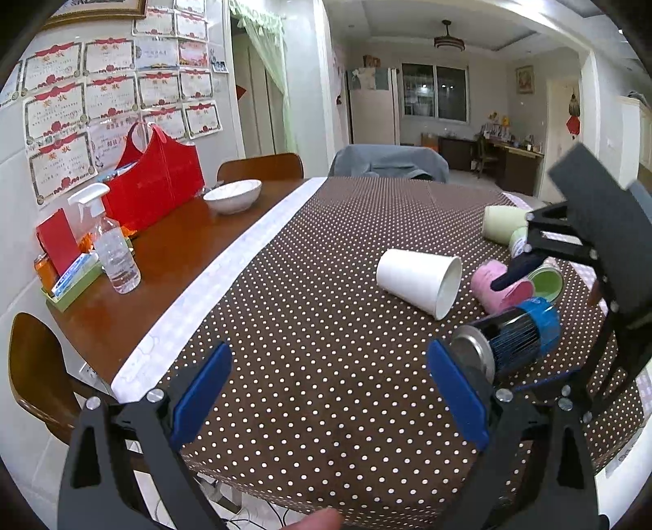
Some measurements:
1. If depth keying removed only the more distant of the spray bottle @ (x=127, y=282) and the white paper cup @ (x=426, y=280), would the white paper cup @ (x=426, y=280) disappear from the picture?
no
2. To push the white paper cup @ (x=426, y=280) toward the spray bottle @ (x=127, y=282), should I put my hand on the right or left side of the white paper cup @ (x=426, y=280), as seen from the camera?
right
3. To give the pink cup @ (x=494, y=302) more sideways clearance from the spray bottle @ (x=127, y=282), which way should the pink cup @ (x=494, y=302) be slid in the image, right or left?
right
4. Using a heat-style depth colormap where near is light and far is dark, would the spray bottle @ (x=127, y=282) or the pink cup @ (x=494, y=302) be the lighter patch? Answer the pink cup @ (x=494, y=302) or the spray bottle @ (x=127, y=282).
the pink cup
